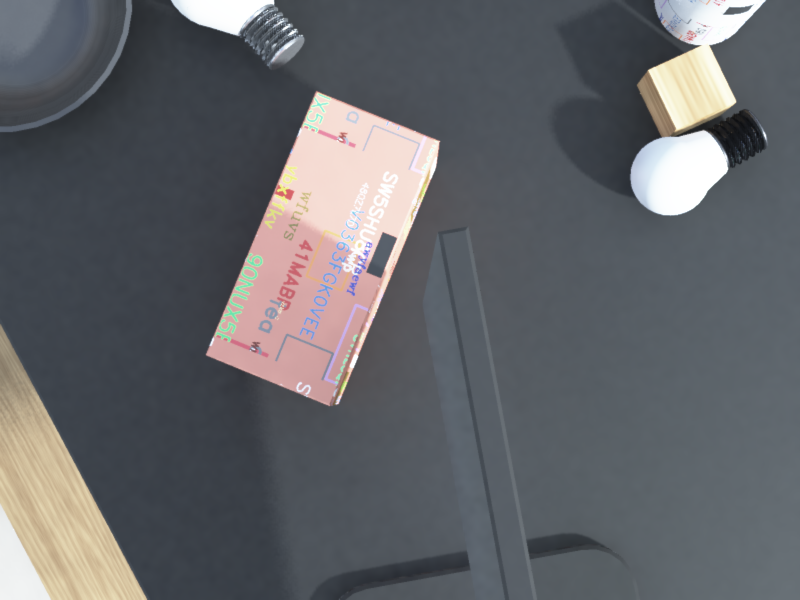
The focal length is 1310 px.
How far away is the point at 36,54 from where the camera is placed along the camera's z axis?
73.4 centimetres

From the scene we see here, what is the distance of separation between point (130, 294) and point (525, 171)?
230 millimetres

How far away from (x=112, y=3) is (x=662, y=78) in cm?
30.3

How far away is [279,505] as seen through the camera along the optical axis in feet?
2.368

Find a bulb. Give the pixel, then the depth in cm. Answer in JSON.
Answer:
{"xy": [693, 163], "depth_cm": 69.2}

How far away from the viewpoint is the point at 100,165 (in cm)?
73.4

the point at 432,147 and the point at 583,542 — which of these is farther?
the point at 583,542

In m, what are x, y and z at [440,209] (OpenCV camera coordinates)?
(0.023, -0.050, 0.732)

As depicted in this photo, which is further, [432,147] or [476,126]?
[476,126]

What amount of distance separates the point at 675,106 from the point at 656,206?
0.054 metres

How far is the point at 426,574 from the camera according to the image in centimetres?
71.1

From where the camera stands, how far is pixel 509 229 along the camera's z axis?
731 mm

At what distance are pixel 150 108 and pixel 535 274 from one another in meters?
0.235

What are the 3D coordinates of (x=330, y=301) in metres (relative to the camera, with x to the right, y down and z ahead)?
(-0.034, 0.001, 0.650)

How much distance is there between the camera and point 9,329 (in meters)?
0.728

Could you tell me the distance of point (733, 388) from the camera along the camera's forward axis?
2.378ft

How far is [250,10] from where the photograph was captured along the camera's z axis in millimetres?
697

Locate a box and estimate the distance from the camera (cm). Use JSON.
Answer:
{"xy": [325, 250], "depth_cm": 65.2}
